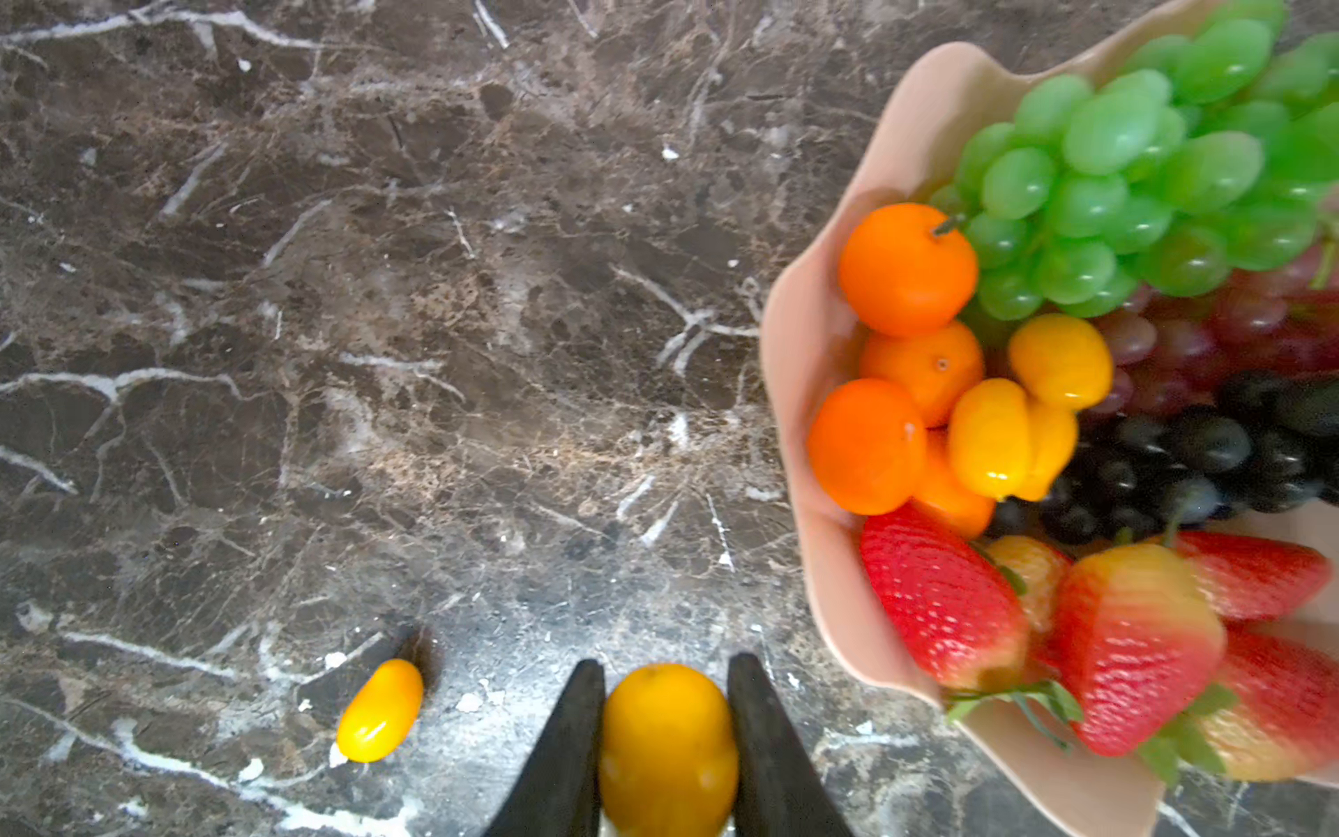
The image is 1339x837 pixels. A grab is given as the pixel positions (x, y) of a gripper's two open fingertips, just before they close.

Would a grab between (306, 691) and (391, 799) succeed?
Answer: No

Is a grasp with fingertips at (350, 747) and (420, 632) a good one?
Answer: Yes

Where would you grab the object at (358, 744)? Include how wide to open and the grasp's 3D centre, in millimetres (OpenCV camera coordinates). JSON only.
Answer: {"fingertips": [[354, 666], [441, 730]], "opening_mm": 47, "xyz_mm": [-119, 117, 205]}

